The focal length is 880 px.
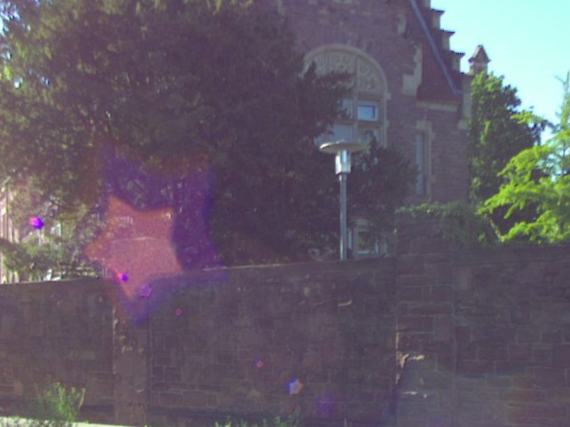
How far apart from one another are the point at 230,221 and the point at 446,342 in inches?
381

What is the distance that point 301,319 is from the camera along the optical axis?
11583 mm

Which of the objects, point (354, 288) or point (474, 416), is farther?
point (354, 288)

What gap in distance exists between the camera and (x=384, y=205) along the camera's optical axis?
20147mm

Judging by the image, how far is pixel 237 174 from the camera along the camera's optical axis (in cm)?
2049

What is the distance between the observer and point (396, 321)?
35.5ft

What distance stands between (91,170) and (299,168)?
437 cm

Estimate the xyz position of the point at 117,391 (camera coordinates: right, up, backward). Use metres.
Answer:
(-2.56, -2.63, -13.16)

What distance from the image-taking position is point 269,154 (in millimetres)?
17067

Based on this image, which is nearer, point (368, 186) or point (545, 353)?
point (545, 353)

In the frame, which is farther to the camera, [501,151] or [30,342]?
[501,151]

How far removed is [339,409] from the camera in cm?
1115

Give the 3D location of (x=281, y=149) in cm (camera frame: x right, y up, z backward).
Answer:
(-11, 122, -1809)

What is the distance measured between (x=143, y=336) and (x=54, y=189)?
7415 millimetres

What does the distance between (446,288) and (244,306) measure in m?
2.99

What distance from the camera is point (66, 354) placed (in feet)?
45.9

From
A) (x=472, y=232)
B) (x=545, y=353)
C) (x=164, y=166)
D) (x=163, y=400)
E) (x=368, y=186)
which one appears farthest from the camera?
(x=368, y=186)

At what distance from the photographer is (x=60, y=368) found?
14.0 meters

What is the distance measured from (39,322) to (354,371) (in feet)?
19.7

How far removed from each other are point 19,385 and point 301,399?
5666mm

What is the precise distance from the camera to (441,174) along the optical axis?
38829 mm

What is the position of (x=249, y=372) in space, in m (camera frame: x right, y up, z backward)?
(-0.49, -2.11, -11.96)

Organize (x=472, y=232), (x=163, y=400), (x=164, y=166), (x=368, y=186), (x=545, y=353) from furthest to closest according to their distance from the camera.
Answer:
(x=368, y=186)
(x=164, y=166)
(x=163, y=400)
(x=472, y=232)
(x=545, y=353)
